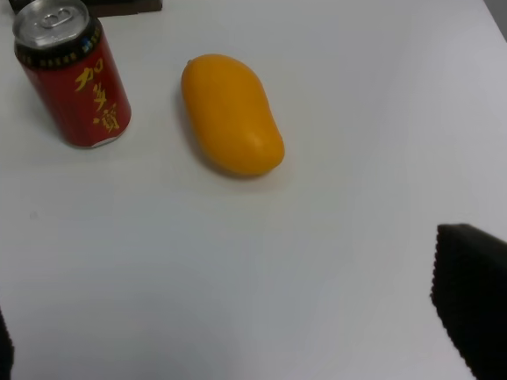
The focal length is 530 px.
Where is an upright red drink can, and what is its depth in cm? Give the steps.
Pixel: (73, 73)
Endpoints: (32, 84), (112, 56)
Apparent span = √((112 - 32)² + (84 - 56)²) = 85 px
Real span ≈ 6.1 cm
Distance = focal length × real span / apparent span = 530 × 6.1 / 85 = 38.0 cm
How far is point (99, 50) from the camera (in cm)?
38.7
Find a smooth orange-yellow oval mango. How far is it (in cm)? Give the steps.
Pixel: (230, 114)
Endpoints: (192, 130), (268, 102)
Apparent span = √((268 - 192)² + (130 - 102)²) = 81 px
Real span ≈ 6.4 cm
Distance = focal length × real span / apparent span = 530 × 6.4 / 81 = 41.9 cm
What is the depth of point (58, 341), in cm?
34.7
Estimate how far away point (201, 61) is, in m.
0.433
